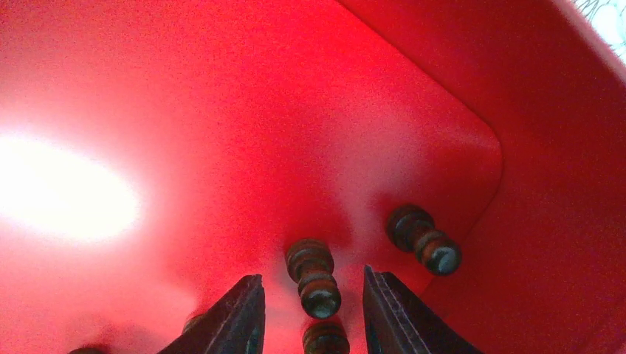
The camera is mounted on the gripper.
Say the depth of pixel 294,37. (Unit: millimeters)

90 mm.

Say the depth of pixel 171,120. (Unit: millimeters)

90 mm.

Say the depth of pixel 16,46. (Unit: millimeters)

79 mm.

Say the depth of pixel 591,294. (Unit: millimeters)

74 mm.

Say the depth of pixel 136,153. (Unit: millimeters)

90 mm.

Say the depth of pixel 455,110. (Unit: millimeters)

104 mm.

